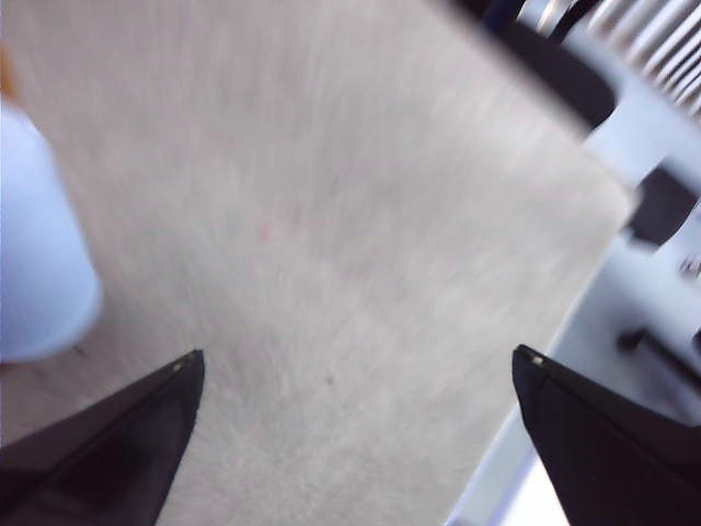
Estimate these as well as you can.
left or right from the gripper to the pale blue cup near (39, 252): Left
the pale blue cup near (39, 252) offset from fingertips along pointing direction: 11 cm
